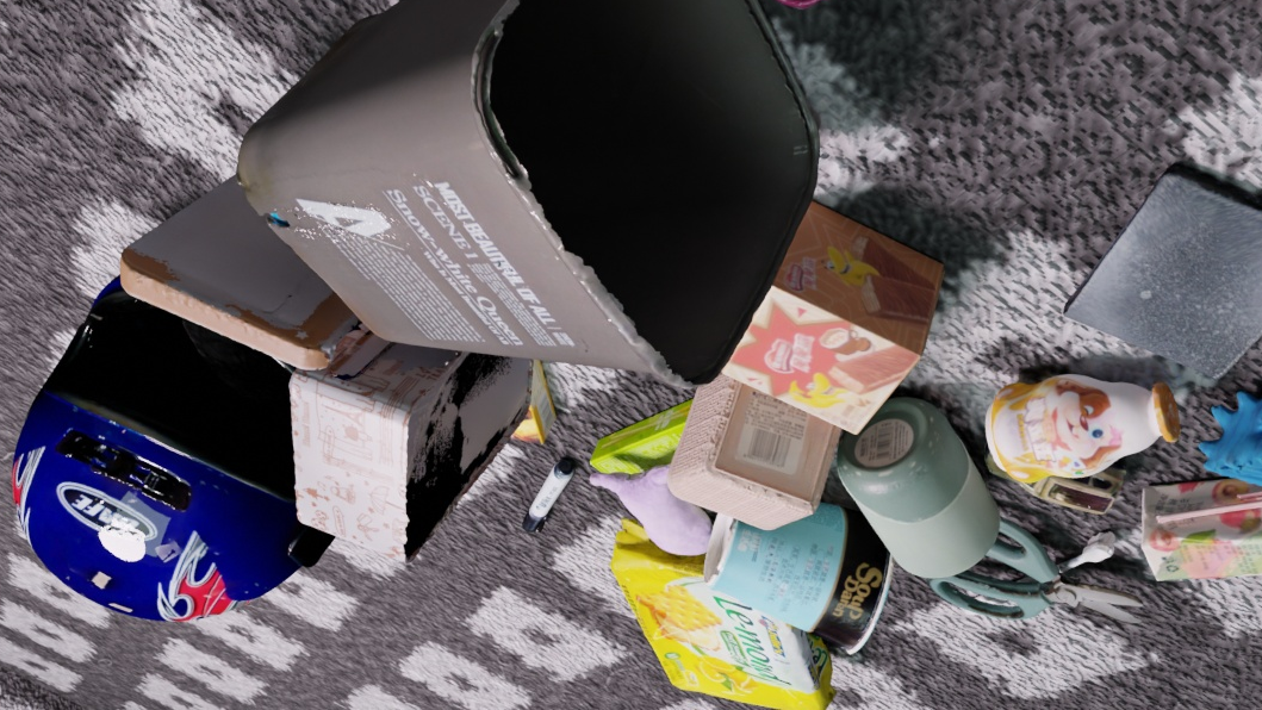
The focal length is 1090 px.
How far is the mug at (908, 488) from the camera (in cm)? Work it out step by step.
Edges: (872, 416), (976, 563)
True span across the line of sight ≈ 12.4 cm
Span in pixels = √((976 − 872)² + (563 − 416)²) = 180 px
Distance from the camera = focal length × true span / span in pixels = 1090 × 12.4 / 180 = 75.1 cm
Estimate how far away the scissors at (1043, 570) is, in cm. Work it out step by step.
Edges: (930, 580), (1141, 604)
True span across the line of sight ≈ 15.8 cm
Span in pixels = √((1141 − 930)² + (604 − 580)²) = 212 px
Distance from the camera = focal length × true span / span in pixels = 1090 × 15.8 / 212 = 81.2 cm
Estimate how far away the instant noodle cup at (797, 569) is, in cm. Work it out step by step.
Edges: (715, 519), (886, 598)
True span across the line of sight ≈ 14.0 cm
Span in pixels = √((886 − 715)² + (598 − 519)²) = 188 px
Distance from the camera = focal length × true span / span in pixels = 1090 × 14.0 / 188 = 81.2 cm
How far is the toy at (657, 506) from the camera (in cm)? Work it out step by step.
Edges: (613, 474), (699, 555)
True span across the line of sight ≈ 9.3 cm
Span in pixels = √((699 − 613)² + (555 − 474)²) = 118 px
Distance from the camera = focal length × true span / span in pixels = 1090 × 9.3 / 118 = 85.9 cm
